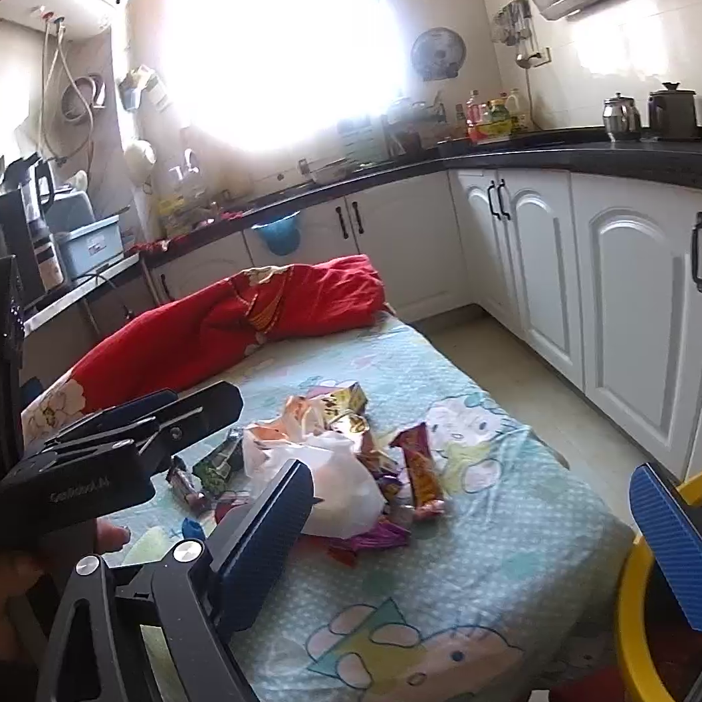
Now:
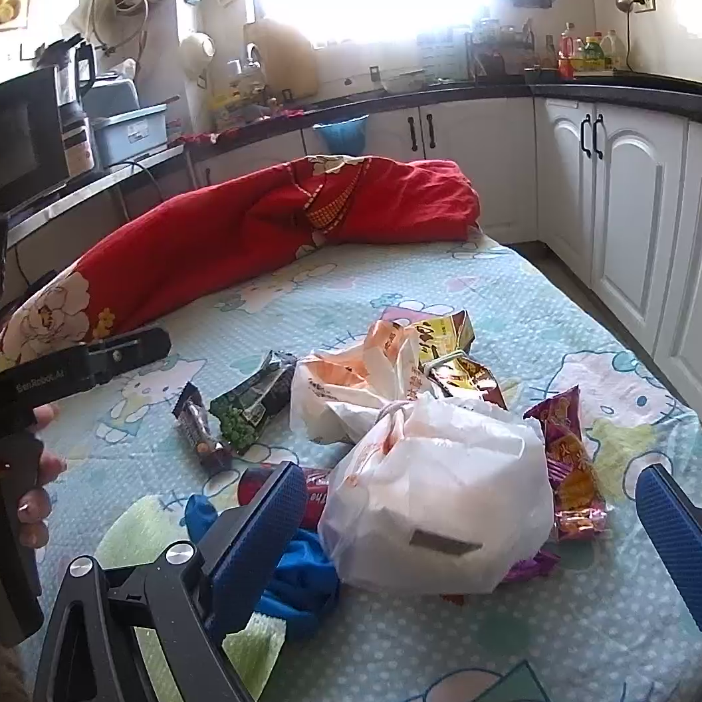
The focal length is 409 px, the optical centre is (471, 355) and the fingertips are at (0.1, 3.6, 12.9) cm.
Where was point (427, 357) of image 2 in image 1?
[330, 417]
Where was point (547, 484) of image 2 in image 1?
[363, 472]
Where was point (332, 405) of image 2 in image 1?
[267, 452]
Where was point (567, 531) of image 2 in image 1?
[417, 514]
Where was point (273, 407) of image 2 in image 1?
[236, 465]
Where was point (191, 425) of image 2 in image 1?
[180, 484]
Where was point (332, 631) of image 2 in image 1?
[276, 593]
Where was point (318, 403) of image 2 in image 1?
[259, 453]
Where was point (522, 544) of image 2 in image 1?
[355, 508]
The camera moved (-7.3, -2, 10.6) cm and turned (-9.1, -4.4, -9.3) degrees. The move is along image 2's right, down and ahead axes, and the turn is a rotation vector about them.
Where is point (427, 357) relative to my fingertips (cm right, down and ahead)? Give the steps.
Match in image 1: (330, 417)
Lens distortion: too large to triangulate
Estimated depth: about 24.8 cm
Right of the camera = (x - centre x) * depth / focal length = (427 - 471) * 24.8 / 409 = -2.7 cm
Down from the camera = (y - centre y) * depth / focal length = (357 - 355) * 24.8 / 409 = 0.1 cm
Offset = (right, down, depth) - fingertips = (-2.7, 0.1, 24.8) - (0.1, 3.6, 12.9) = (-2.8, -3.5, 11.9) cm
Between the fingers? no
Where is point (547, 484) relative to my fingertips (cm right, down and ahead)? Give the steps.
Match in image 1: (363, 472)
Lens distortion: too large to triangulate
Estimated depth: about 12.0 cm
Right of the camera: about 2.3 cm
Down from the camera: about 4.0 cm
Offset = (right, down, depth) - fingertips = (2.3, 4.0, 12.0) - (0.1, 3.6, 12.9) = (2.2, 0.4, -0.9) cm
Between the fingers? maybe
